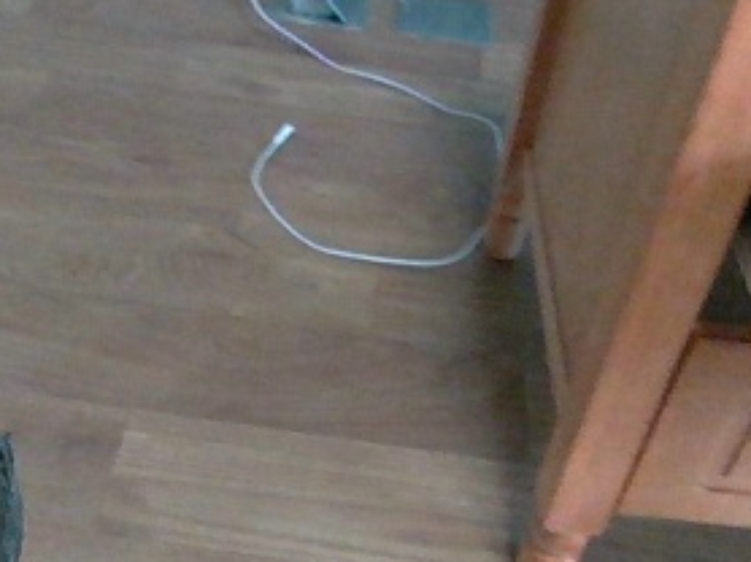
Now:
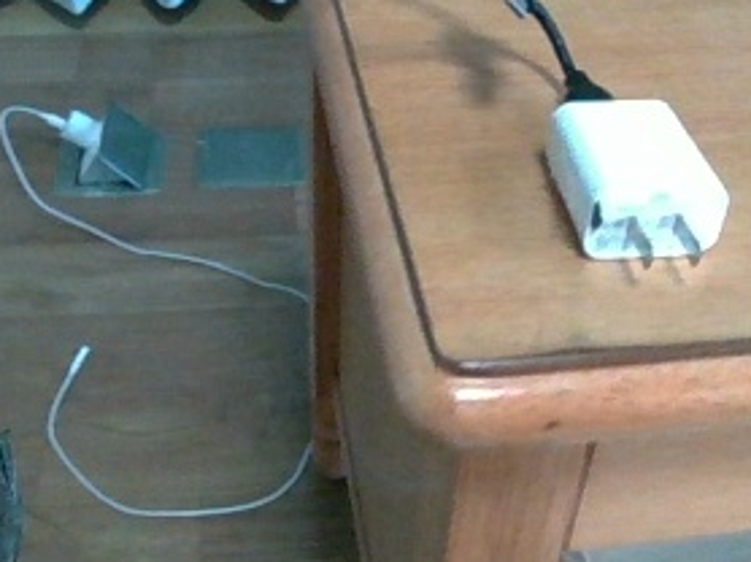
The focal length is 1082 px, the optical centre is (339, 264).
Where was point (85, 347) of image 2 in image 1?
[288, 127]
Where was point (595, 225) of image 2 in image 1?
out of view
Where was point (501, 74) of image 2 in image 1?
out of view
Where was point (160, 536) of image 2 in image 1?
[344, 271]
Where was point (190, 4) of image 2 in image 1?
out of view
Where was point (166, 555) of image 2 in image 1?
[347, 285]
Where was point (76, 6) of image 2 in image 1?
out of view
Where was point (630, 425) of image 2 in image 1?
out of view
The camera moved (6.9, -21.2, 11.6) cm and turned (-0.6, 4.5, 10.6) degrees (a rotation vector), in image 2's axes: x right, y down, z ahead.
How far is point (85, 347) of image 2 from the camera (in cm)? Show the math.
In image 1: (288, 127)
Lens distortion: small
With the camera's turn undone = (288, 127) rotated by (0.6, -4.5, -10.6) degrees = (177, 134)
Disparity in y = 134 - 347 = -213 px
Pixels from centre = 134 - 264 = -130 px
Depth = (focal length * move down - pixels from centre * move ahead) / disparity = (1082 * (-21.2) - (-130) * 11.6) / (-213) = (-22938.4 - (-1508)) / (-213) = -21430.4 / (-213) = 100.6 cm
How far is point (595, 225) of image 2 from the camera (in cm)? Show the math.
In image 1: out of view, so can't triangulate
Estimated depth: about 29.4 cm
